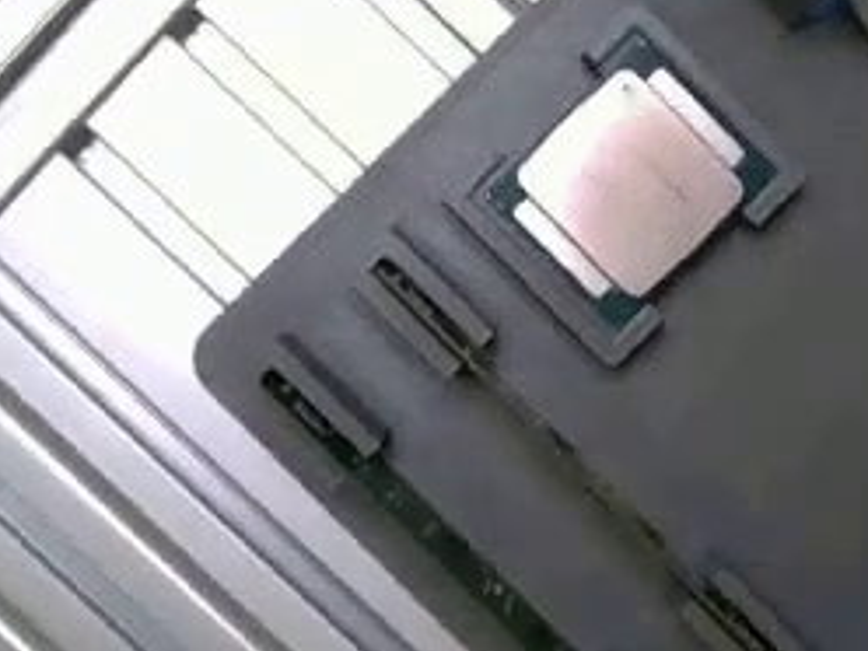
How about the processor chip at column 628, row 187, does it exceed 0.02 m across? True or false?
True
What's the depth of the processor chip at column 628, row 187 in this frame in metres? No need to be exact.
0.32
